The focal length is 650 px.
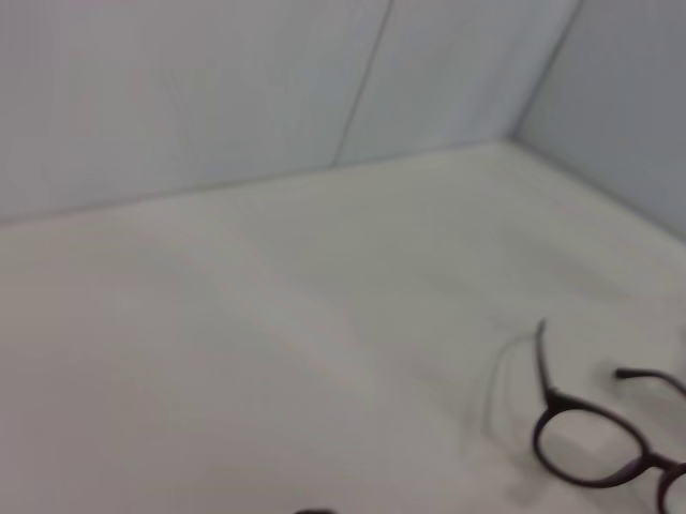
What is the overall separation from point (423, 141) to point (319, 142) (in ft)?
0.615

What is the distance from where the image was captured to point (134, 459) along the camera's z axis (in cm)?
29.7

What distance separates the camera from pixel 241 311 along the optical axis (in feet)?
1.362

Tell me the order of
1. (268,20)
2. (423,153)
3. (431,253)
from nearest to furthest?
(268,20) → (431,253) → (423,153)

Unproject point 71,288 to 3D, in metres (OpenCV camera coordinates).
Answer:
(-0.152, 0.016, 0.378)

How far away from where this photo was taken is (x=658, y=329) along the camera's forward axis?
0.600 m

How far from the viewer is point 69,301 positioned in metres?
0.369

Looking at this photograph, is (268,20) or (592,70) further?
(592,70)

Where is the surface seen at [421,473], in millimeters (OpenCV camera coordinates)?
(46, 114, 350)

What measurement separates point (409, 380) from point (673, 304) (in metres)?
0.383

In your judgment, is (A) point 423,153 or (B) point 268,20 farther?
(A) point 423,153

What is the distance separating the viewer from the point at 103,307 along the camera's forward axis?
0.373 m

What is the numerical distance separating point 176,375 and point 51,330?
2.70 inches

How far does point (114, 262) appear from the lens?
412 mm

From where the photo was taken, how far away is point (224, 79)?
451 mm

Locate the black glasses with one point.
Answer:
(588,439)

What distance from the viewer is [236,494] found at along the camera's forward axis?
300mm

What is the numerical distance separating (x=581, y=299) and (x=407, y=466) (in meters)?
0.319
